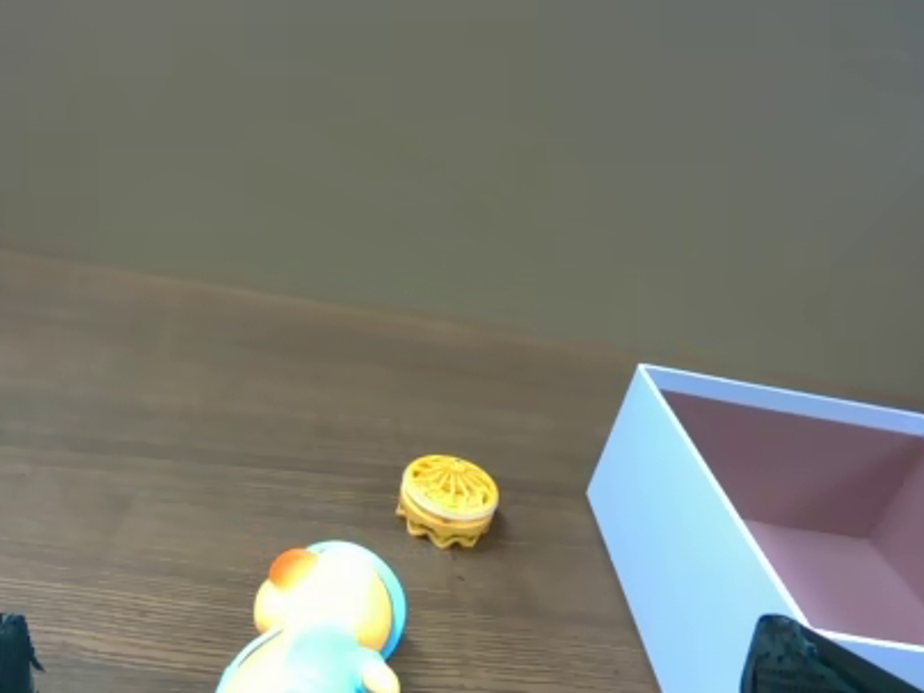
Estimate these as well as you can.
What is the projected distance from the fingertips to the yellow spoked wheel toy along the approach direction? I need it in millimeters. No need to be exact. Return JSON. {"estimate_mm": 251}
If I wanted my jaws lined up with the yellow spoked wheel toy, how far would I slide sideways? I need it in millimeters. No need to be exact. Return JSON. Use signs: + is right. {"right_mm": 30}
